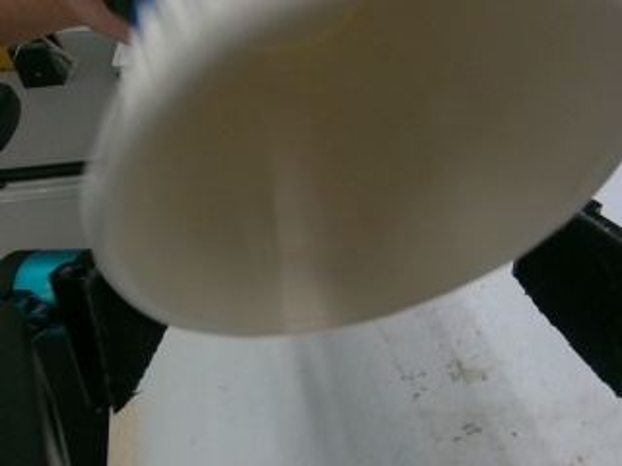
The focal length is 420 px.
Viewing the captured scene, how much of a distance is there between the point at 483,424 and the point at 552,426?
0.117 feet

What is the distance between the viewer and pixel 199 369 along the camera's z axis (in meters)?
0.233

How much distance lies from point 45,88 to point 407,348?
194.2cm

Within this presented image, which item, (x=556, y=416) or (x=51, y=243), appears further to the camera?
(x=51, y=243)

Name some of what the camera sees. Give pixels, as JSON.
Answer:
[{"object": "cup", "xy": [364, 164]}]

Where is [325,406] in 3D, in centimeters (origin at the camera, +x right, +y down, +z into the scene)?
(0.8, 9.0, 21.8)

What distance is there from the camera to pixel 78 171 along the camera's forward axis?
4.316 feet

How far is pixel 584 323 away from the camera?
8.3 cm

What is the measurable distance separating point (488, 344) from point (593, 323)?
176 mm

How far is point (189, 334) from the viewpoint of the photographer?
0.248 meters

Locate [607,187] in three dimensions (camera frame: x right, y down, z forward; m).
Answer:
(0.250, -0.039, 0.350)

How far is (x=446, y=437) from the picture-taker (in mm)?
207

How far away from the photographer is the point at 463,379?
0.228m

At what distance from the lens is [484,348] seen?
9.55 inches

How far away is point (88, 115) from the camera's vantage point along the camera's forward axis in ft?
5.127

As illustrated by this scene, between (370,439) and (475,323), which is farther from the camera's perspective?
(475,323)

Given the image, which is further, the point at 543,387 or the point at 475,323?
the point at 475,323
